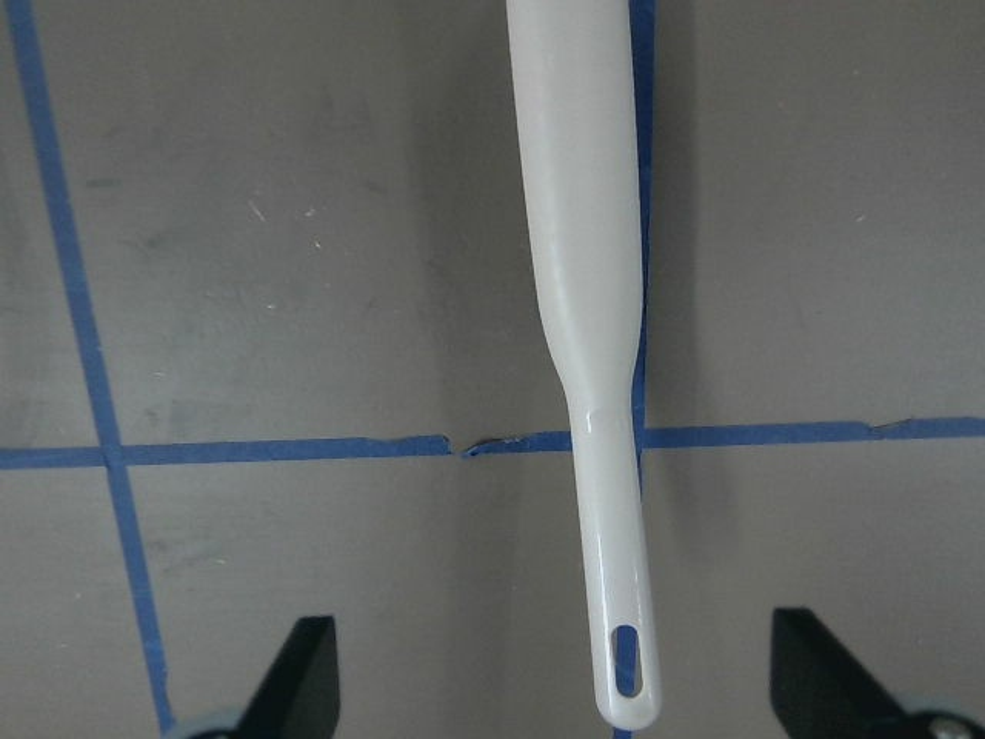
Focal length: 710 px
Prompt: Work out how far left or right the white brush handle is from the claw. No need to be exact.
Response: 11 millimeters right

Prompt: Up or down, going by the wrist camera, to point the end effector at the white brush handle?
Response: Up

Prompt: Distance the end effector must still advance to draw even with the white brush handle? No need to be exact.
Response: 85 millimeters

